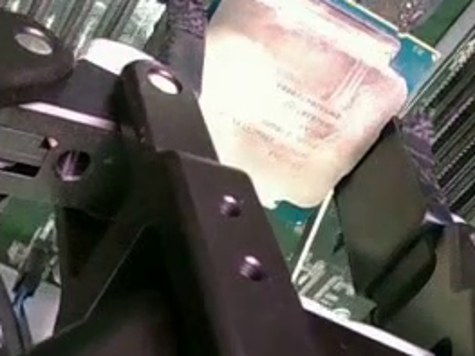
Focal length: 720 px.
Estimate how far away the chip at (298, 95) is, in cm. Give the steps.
True size ≈ 4.1 cm
Edges: (204, 39), (373, 140)
Size in the image = √((373 − 204)² + (140 − 39)²) = 197 px
Depth = focal length × true size / size in the image = 720 × 4.1 / 197 = 15.0 cm
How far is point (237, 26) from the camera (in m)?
0.136
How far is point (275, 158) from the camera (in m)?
0.150
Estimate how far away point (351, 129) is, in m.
0.147
